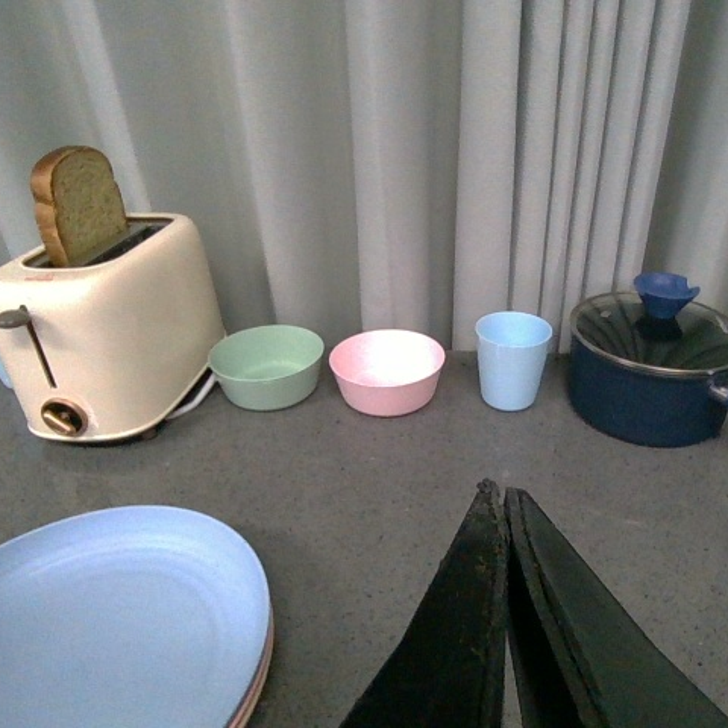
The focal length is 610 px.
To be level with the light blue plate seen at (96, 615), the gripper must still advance 17 cm.
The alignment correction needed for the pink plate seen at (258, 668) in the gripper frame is 10 cm left and 23 cm down.
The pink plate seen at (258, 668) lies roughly 28 cm from the fingertips.
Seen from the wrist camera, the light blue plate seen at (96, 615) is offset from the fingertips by 23 cm left.
